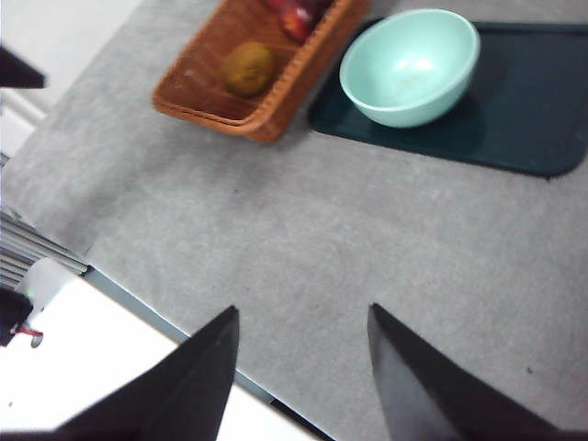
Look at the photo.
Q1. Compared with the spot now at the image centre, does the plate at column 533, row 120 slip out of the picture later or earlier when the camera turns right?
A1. later

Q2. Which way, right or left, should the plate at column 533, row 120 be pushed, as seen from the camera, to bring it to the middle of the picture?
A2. left

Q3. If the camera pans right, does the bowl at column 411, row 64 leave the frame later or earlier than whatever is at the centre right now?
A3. later

